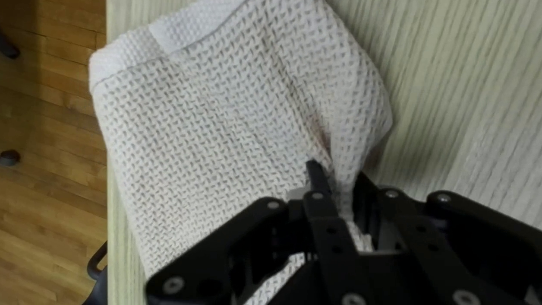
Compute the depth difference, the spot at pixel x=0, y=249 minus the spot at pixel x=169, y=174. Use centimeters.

approx. 135.4 cm

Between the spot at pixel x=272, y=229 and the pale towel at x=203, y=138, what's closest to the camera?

the spot at pixel x=272, y=229

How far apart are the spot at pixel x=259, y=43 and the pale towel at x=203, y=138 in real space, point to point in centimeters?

approx. 6.3 cm

